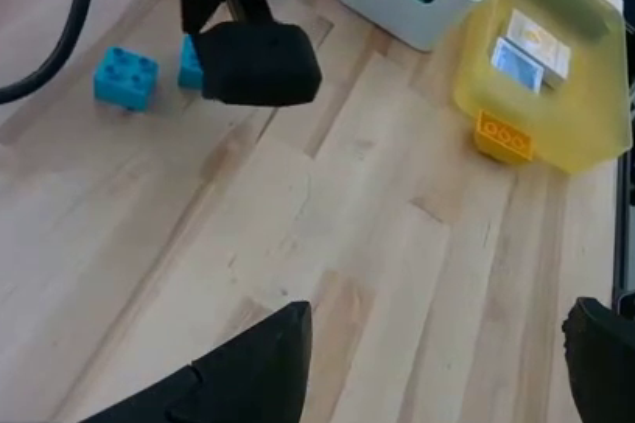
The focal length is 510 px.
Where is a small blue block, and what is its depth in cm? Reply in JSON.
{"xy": [126, 72], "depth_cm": 33.7}
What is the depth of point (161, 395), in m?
0.065
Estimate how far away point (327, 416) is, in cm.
32.3
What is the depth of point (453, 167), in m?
0.474
